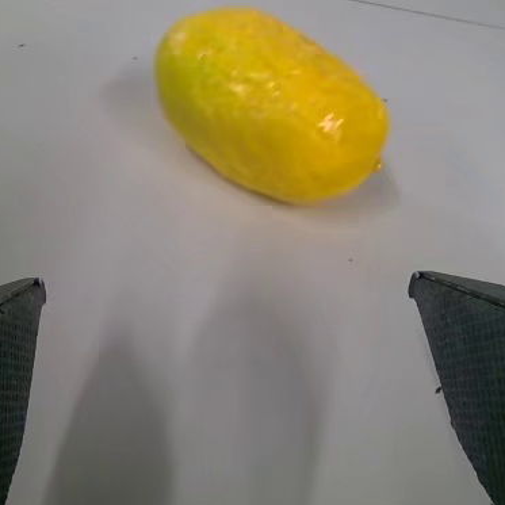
| grip width for the lemon @ (270, 104) | 4.7 centimetres |
| object length the lemon @ (270, 104) | 7.5 centimetres |
